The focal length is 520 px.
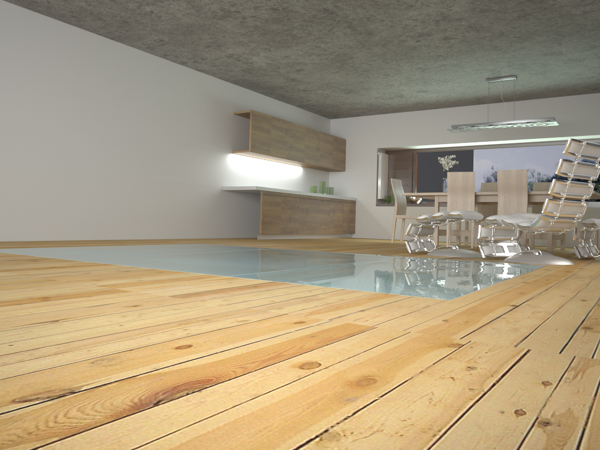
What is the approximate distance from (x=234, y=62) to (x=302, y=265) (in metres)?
4.55

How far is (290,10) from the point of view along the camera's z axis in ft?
17.5

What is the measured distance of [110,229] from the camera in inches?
251

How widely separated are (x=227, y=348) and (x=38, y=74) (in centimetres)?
549

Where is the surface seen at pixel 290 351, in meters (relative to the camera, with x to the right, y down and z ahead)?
(-0.02, 0.31, 1.12)

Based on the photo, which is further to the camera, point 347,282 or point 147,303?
point 347,282

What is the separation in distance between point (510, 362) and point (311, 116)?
370 inches

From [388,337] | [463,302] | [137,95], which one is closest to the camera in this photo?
[388,337]

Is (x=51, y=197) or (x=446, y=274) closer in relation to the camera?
(x=446, y=274)

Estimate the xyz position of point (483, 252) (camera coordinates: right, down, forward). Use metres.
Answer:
(1.60, 0.38, 4.53)

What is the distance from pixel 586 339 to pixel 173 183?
6.44 meters

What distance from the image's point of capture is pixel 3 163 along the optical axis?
5292 mm

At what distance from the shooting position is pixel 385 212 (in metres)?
10.1

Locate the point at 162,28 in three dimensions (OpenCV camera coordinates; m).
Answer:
(-1.57, -2.07, 5.93)

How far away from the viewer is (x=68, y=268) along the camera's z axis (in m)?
2.74

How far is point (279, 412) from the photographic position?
758 millimetres

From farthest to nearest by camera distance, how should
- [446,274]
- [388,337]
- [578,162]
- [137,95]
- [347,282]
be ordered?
[137,95]
[578,162]
[446,274]
[347,282]
[388,337]

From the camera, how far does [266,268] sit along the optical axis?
306 centimetres

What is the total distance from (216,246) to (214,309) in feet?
12.9

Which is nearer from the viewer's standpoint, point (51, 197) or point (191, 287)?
point (191, 287)

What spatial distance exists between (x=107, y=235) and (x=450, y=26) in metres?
4.65

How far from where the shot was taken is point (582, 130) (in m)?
8.29

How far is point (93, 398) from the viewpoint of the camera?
2.61 ft
